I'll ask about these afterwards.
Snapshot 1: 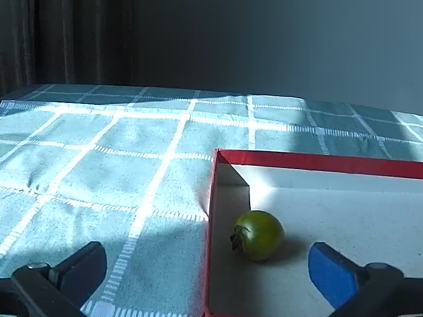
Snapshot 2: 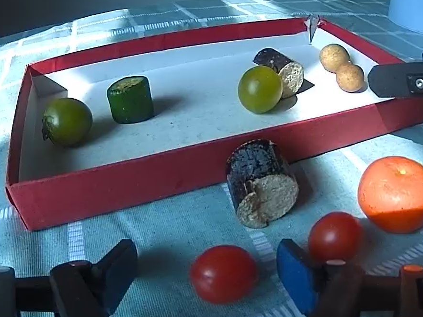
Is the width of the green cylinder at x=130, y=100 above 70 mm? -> No.
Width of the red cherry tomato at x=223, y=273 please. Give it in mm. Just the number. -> 29
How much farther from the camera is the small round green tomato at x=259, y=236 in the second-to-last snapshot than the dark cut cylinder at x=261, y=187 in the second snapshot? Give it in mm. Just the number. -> 60
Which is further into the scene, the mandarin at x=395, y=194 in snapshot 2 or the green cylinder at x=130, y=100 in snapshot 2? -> green cylinder
